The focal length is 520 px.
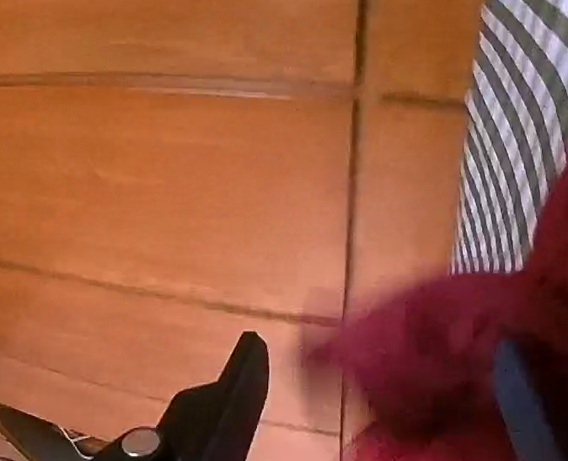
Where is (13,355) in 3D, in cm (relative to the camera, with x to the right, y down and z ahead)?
(-72.3, 32.1, 119.9)

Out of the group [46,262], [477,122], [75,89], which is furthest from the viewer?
[46,262]

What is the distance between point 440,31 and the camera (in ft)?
1.540

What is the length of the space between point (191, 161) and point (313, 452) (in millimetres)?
805

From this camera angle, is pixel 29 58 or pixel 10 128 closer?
pixel 29 58

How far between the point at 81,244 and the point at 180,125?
1.099ft

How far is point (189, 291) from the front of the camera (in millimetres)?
838

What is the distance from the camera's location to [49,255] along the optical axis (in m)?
0.871

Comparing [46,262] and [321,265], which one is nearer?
[321,265]

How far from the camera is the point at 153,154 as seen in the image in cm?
66.1

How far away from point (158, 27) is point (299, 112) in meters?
0.190

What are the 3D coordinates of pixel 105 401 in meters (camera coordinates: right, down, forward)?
(-0.468, 0.429, 1.220)

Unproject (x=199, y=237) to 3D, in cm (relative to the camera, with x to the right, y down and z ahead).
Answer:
(-12.4, 1.0, 74.6)

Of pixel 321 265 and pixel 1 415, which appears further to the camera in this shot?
pixel 1 415

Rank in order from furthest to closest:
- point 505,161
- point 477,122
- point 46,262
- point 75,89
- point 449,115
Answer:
point 46,262 > point 75,89 > point 449,115 > point 477,122 > point 505,161

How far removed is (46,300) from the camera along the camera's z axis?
0.974 metres

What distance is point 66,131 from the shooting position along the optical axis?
66.9 cm

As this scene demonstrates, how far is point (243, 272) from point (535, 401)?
70.0 cm

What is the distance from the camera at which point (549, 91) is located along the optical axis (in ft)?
0.848

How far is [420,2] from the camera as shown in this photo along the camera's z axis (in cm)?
45.5

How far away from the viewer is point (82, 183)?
2.392 ft

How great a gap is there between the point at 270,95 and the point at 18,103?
381 mm

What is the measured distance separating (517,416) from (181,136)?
589 millimetres
